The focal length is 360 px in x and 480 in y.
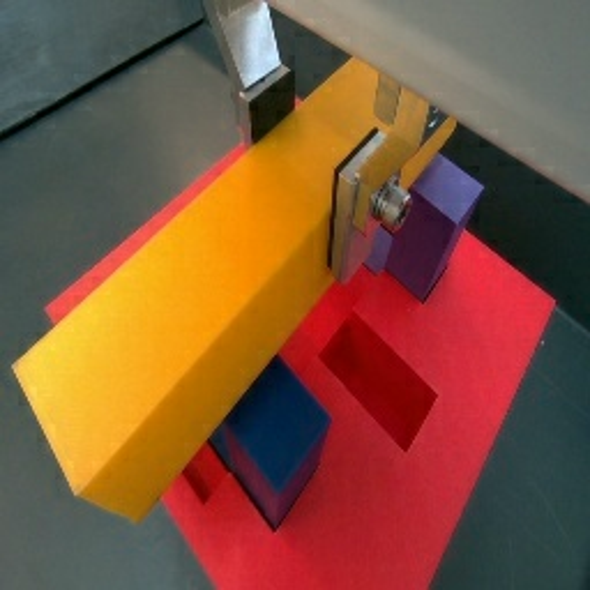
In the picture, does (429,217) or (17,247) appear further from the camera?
(17,247)

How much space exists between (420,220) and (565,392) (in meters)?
0.17

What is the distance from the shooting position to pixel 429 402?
21.0 centimetres

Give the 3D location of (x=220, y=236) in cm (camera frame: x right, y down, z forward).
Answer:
(-2.1, -1.4, 11.2)

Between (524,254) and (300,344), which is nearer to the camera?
(300,344)

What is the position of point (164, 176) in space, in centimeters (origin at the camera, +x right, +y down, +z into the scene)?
(-11.8, -8.5, 34.2)

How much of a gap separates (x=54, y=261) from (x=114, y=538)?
17.8cm

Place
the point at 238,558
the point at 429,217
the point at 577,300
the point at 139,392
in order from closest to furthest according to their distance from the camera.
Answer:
1. the point at 139,392
2. the point at 238,558
3. the point at 429,217
4. the point at 577,300

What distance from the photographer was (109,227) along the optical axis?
0.31m

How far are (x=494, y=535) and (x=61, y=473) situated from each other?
0.902 feet

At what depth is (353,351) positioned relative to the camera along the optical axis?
0.24 metres

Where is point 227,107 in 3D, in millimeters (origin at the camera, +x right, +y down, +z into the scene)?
(-67, -153, 390)

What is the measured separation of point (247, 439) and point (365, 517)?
7.7 cm

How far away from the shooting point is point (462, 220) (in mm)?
189

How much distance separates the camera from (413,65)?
61 mm

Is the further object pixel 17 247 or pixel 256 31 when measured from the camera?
pixel 17 247

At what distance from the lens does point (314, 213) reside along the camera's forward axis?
0.12 meters

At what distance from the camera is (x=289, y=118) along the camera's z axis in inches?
5.39

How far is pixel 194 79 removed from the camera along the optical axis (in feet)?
1.34

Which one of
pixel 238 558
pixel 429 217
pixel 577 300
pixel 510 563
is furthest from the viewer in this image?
pixel 577 300

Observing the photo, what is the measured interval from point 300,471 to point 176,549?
0.394 ft

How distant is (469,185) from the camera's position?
0.20m

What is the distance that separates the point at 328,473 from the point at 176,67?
388 mm
